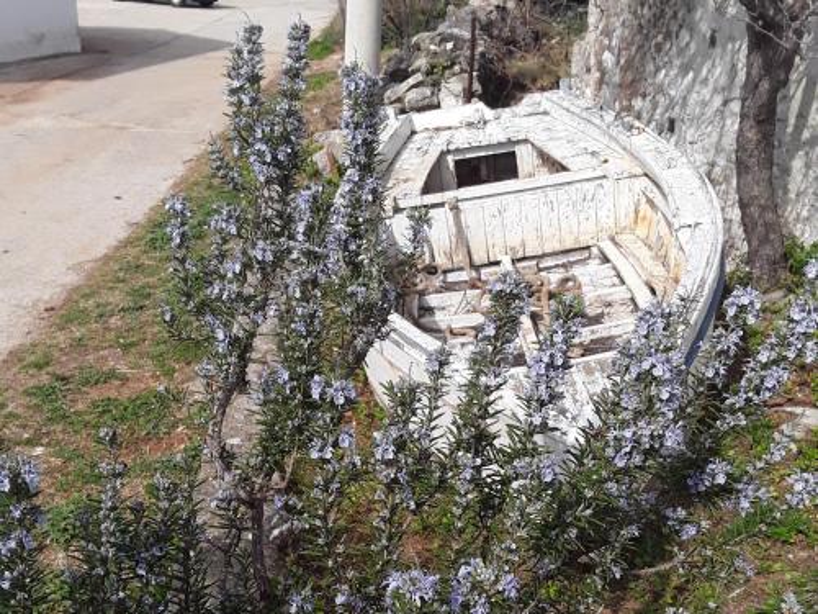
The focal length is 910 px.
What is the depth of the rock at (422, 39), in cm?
1469.5
